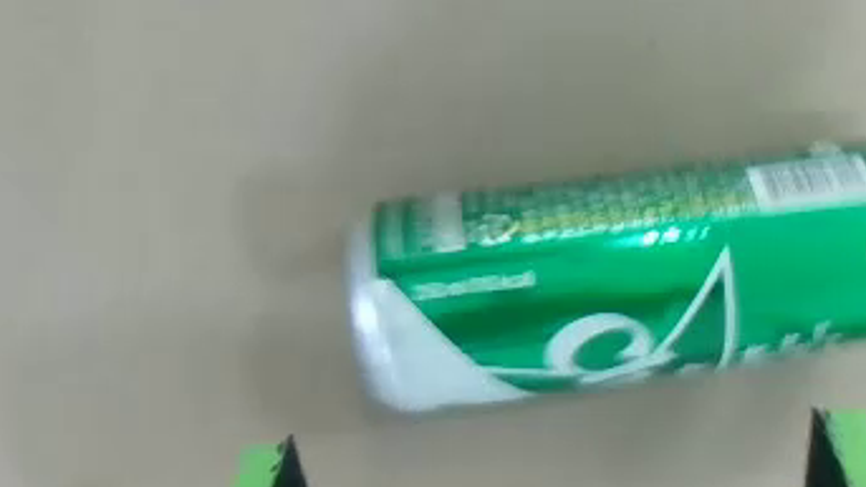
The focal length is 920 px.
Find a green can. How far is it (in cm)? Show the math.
Location: (640, 271)
Opposite edges: (625, 175), (651, 375)
Apparent span = √((651 - 625)² + (375 - 175)²) = 202 px
Real span ≈ 4.7 cm
Depth = focal length · real span / apparent span = 920 · 4.7 / 202 = 21.4 cm
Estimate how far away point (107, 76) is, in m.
0.23
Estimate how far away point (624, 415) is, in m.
0.26
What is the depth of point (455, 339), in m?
0.20
